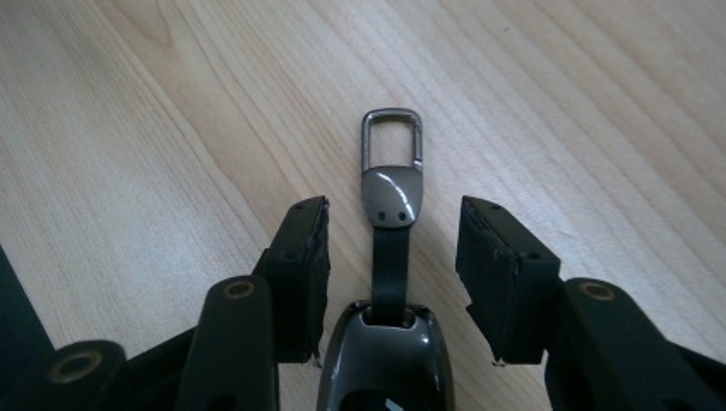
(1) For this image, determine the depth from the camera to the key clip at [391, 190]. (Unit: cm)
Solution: 12.2 centimeters
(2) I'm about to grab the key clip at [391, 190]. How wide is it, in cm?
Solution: 2.1 centimeters
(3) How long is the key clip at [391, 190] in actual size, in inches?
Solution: 1.7 inches
